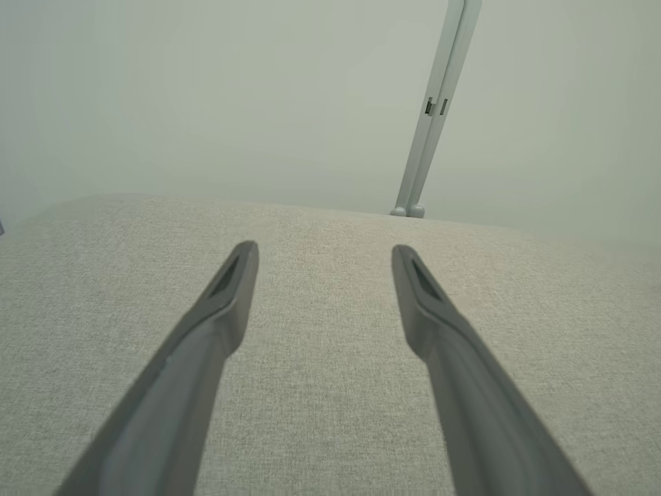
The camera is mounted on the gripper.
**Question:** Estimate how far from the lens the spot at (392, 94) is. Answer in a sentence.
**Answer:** From where the picture was taken, the spot at (392, 94) is about 69.7 cm away.

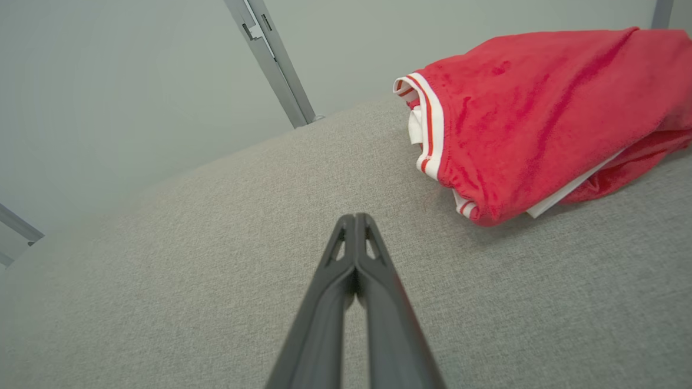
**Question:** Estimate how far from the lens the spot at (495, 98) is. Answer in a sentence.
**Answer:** From where the picture was taken, the spot at (495, 98) is about 20.9 cm away.

